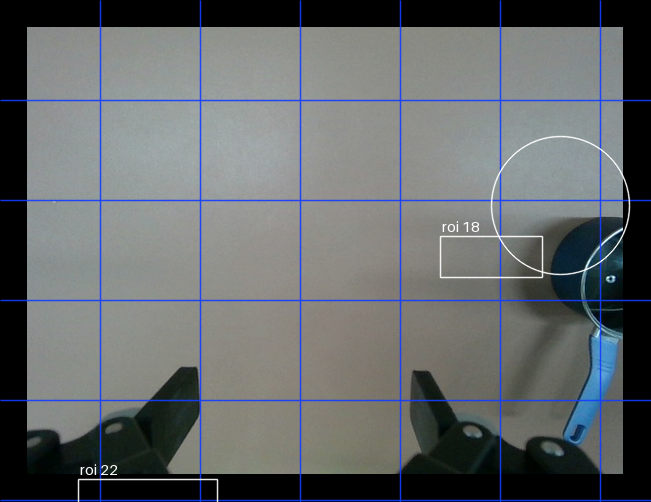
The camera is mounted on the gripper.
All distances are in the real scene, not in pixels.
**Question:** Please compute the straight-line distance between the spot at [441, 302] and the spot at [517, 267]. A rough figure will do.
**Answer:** about 5 inches

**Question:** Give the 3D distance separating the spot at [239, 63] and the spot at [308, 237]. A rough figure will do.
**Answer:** about 11 inches

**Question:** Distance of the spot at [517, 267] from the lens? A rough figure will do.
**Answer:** about 23 inches

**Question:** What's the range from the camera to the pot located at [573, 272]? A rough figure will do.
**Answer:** about 20 inches

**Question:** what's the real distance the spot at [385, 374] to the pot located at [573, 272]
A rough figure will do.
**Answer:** about 13 inches

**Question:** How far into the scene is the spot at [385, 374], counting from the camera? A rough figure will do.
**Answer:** about 24 inches

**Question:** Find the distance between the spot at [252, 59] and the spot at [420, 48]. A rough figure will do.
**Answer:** about 10 inches

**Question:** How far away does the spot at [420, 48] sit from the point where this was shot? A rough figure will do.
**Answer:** about 20 inches

